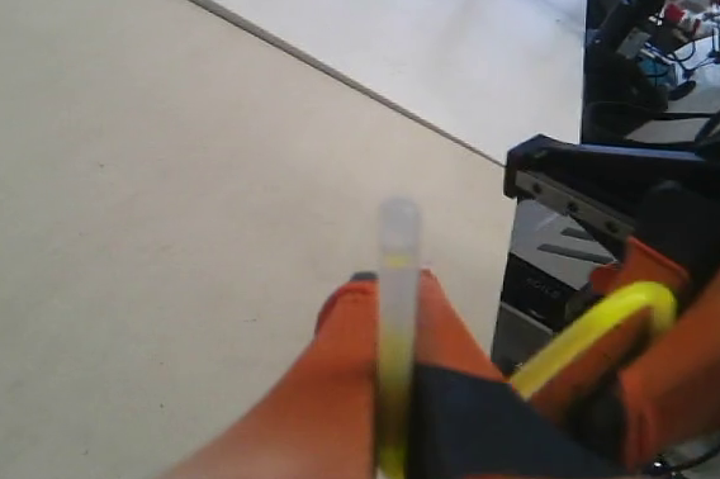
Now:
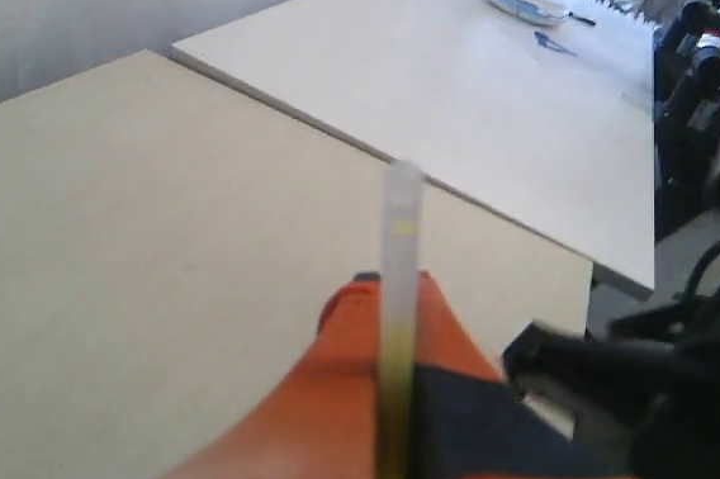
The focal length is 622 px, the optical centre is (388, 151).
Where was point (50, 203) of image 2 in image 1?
out of view
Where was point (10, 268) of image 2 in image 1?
out of view
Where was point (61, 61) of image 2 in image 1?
out of view
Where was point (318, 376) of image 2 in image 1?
on the gripper
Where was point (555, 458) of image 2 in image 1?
on the gripper
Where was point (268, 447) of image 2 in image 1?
on the gripper
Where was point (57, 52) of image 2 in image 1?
out of view
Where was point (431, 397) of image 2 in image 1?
on the gripper
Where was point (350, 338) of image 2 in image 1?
on the gripper
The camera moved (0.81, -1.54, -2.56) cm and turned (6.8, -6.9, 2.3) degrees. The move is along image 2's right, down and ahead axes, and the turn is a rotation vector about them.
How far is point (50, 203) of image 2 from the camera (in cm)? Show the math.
In image 1: out of view, so can't triangulate
Estimated depth ≈ 44.3 cm
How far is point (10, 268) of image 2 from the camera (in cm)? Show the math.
In image 1: out of view, so can't triangulate
Estimated depth ≈ 38.9 cm
